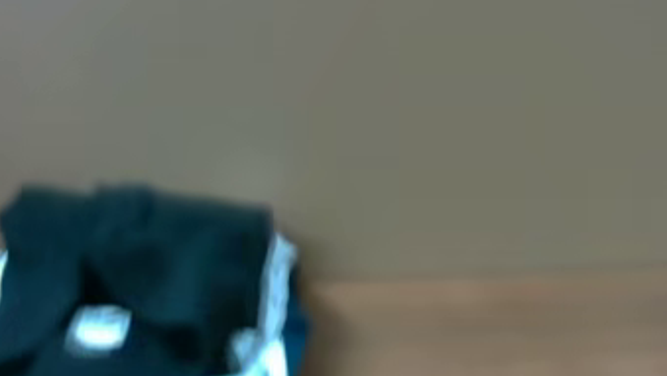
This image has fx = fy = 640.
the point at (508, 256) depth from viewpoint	68 cm.
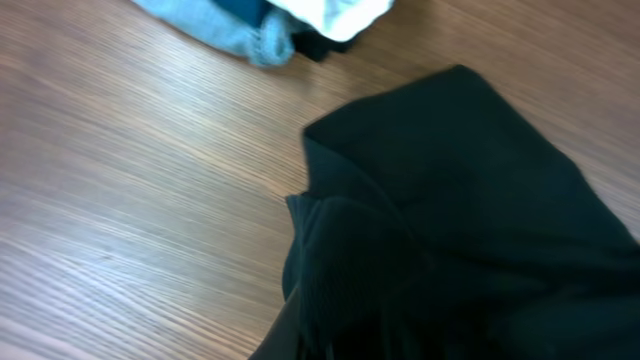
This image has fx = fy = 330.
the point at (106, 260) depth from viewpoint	27 cm.
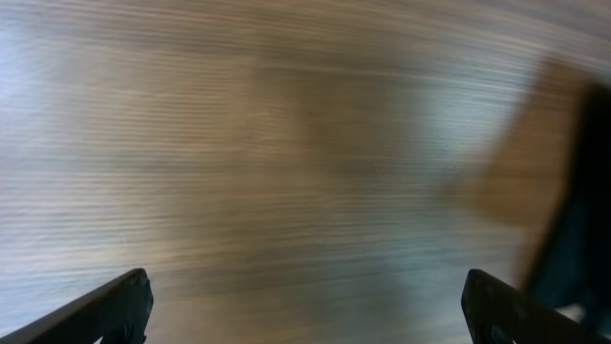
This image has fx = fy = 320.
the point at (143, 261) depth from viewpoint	15 cm.
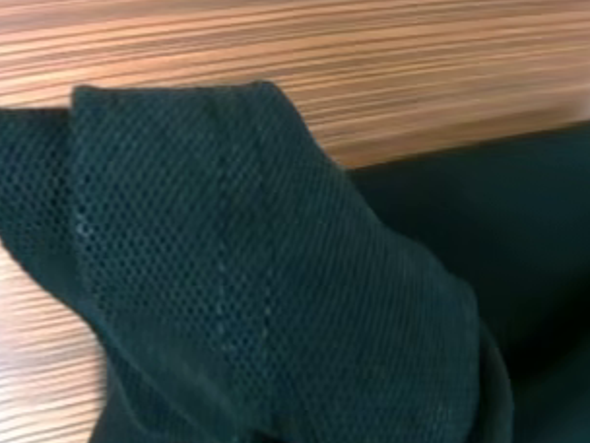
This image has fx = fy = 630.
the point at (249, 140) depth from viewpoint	8 cm.
